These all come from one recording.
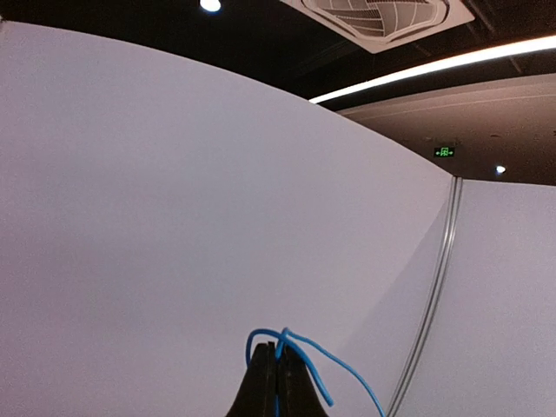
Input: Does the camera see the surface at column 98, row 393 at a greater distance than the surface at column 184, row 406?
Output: no
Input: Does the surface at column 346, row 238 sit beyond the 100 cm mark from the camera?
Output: no
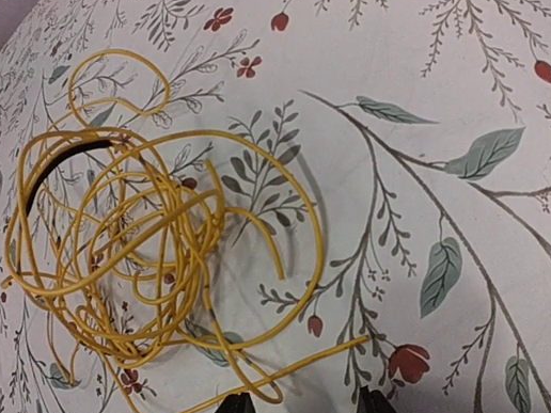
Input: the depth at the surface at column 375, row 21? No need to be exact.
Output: 13 cm
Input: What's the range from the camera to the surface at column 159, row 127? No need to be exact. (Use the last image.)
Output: 16 cm
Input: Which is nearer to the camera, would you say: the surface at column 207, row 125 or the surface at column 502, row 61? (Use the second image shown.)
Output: the surface at column 502, row 61
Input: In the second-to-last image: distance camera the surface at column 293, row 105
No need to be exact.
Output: 52 cm
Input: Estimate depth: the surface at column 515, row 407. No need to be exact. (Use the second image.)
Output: 7 cm
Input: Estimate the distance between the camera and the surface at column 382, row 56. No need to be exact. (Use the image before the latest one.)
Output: 250 cm
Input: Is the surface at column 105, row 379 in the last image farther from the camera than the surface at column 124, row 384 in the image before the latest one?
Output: no
